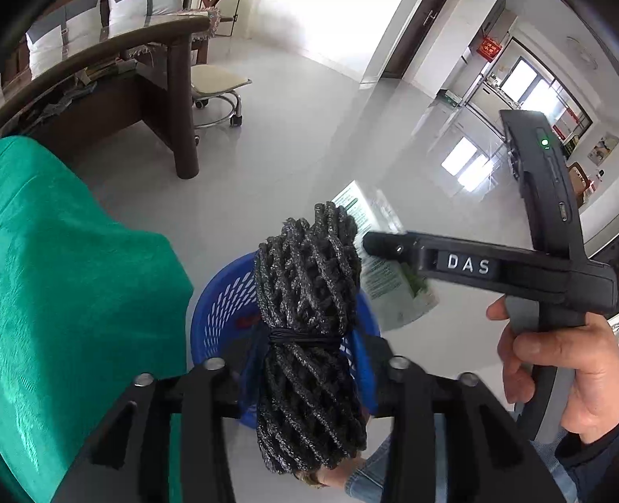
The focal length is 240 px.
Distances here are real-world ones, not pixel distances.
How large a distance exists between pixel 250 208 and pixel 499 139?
15.583 ft

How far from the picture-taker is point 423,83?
226.9cm

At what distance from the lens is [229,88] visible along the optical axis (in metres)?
0.622

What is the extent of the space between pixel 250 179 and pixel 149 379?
73.3 centimetres

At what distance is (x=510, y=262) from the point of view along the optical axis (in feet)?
0.251

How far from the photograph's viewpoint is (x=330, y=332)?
9.4cm

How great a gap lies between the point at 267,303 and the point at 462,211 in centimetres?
132.6

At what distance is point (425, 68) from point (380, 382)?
11.142 feet

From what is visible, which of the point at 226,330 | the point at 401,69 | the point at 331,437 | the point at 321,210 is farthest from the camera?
the point at 401,69

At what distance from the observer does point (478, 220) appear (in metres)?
1.129

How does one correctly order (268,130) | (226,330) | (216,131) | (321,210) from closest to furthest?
(321,210) → (226,330) → (216,131) → (268,130)

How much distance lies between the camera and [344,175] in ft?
2.908

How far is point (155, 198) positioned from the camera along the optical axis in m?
0.593

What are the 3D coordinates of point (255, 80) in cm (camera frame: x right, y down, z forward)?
(-31.6, -100.9, 114.4)

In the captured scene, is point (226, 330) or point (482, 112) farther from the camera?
point (482, 112)

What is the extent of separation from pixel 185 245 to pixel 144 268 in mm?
476

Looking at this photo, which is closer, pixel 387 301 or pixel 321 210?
pixel 321 210

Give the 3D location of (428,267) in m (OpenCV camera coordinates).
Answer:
(0.055, 0.007, 0.103)

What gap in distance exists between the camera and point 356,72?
5.253 feet

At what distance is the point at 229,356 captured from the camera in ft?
0.259

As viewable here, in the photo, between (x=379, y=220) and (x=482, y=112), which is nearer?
(x=379, y=220)

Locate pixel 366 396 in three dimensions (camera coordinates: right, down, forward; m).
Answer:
(0.018, 0.046, 0.066)

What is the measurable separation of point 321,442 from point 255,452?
485 millimetres
